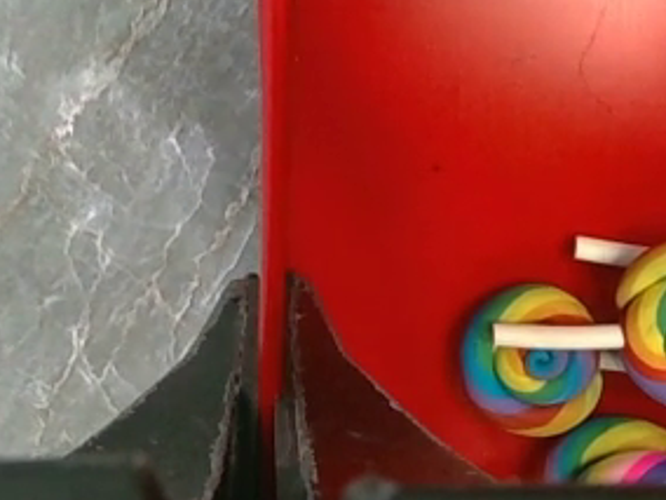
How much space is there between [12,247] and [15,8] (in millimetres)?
55

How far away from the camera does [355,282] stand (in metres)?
0.15

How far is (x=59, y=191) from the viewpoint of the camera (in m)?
0.20

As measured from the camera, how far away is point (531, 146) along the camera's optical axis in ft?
0.49

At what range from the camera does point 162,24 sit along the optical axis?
0.18 m

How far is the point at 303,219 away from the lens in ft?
0.49

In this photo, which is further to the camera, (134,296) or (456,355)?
(134,296)

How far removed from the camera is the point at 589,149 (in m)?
0.15

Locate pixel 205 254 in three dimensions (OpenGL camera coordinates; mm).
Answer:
(-28, -1, -198)

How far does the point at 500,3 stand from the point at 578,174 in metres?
0.03

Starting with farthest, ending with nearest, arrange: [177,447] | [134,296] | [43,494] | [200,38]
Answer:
1. [134,296]
2. [200,38]
3. [177,447]
4. [43,494]

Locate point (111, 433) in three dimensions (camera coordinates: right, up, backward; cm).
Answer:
(-2.1, -1.7, -8.8)

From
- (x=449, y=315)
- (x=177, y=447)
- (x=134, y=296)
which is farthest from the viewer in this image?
(x=134, y=296)

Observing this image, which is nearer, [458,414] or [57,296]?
[458,414]

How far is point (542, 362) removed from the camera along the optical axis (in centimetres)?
15.4

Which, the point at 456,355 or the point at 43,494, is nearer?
the point at 43,494

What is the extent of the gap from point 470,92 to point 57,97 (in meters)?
0.10

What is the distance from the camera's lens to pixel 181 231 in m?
0.20

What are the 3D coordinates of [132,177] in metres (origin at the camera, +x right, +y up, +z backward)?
(-0.043, 0.016, -0.196)

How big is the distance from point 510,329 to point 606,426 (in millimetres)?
26

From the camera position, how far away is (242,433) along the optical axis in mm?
91

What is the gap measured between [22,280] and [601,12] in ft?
0.46
